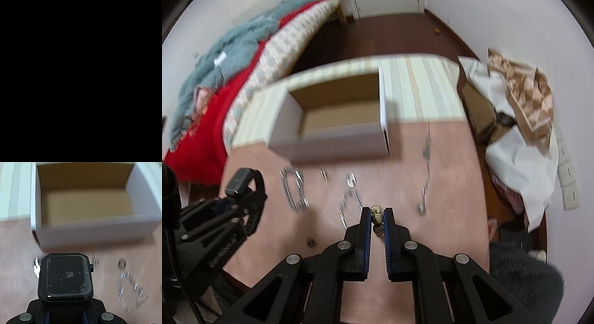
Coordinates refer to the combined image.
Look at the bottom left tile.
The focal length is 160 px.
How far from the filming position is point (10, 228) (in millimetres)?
248

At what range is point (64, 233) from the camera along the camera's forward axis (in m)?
0.20

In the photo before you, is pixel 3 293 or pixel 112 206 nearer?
pixel 3 293

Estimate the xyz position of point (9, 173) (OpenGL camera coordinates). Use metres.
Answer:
(-0.153, 0.156, -0.299)

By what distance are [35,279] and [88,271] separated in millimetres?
146

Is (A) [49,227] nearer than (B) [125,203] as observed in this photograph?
Yes

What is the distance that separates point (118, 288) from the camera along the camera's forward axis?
228 mm

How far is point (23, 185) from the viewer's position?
0.943ft

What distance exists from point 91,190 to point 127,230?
120 millimetres

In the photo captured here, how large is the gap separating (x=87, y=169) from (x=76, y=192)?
0.169 feet

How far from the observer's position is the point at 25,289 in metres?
0.21

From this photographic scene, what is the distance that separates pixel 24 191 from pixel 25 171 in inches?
2.36

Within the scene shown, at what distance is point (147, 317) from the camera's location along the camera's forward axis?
214mm

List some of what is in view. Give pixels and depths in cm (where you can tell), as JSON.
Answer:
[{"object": "open white cardboard box", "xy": [90, 200], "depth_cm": 28.4}, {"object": "ring", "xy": [121, 263]}, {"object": "thin silver bracelet", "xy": [130, 293]}, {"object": "black smartwatch", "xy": [65, 277], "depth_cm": 9.3}]

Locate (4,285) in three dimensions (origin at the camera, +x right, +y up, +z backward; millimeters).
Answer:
(-114, -63, -211)

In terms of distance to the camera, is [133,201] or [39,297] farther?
[133,201]

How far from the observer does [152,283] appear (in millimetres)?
237

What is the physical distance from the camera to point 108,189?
29.8 centimetres
